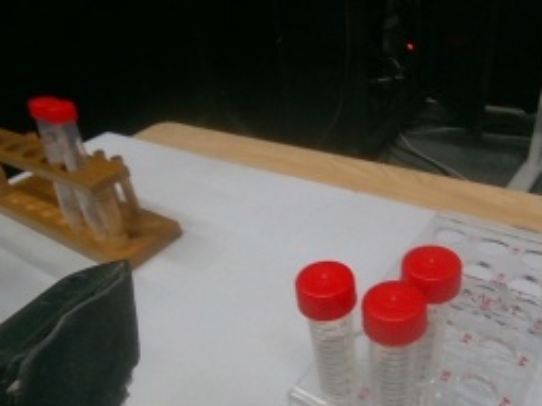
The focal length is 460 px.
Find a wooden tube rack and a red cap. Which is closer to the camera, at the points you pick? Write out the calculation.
Wooden tube rack: at (141, 230), depth ≈ 40.7 cm
Red cap: at (326, 281), depth ≈ 15.7 cm
Compare the depths: 15.7 < 40.7
Closer to the camera: red cap
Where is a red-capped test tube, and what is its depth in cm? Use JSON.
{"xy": [432, 262], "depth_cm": 15.9}
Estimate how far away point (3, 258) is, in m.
0.42
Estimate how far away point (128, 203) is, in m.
0.42
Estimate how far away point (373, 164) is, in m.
0.53
